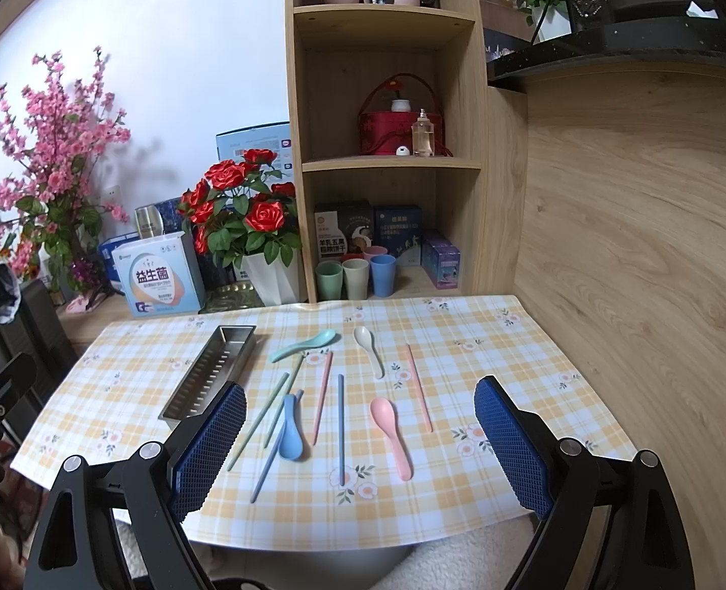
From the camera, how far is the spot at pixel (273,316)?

29.0 in

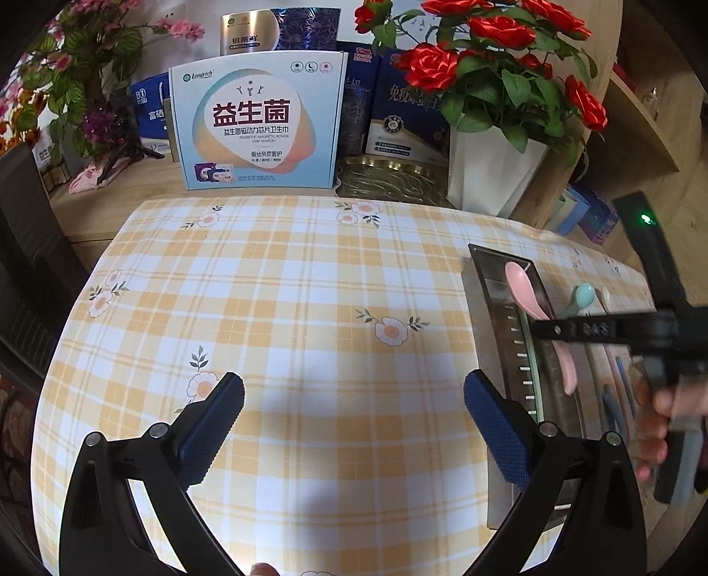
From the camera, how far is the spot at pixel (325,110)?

12.9 in

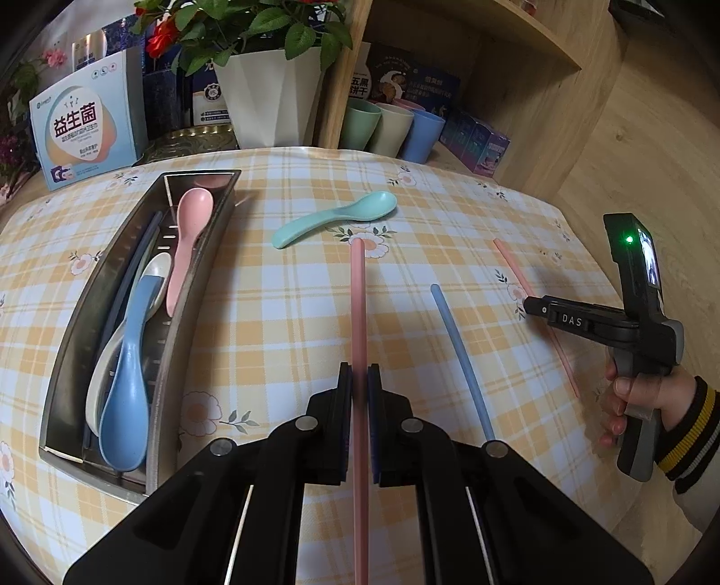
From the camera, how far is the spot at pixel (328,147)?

14.0 in

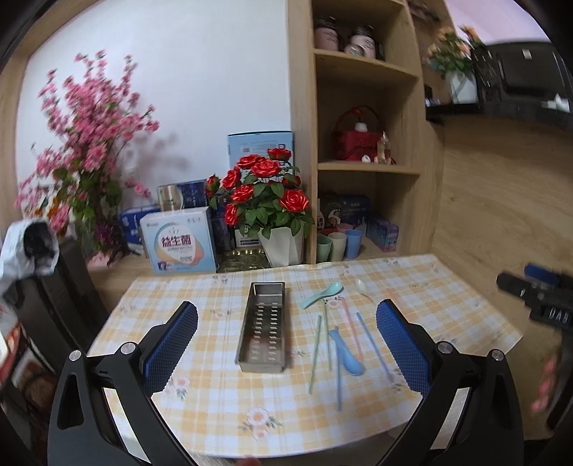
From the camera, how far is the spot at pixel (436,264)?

28.7 in

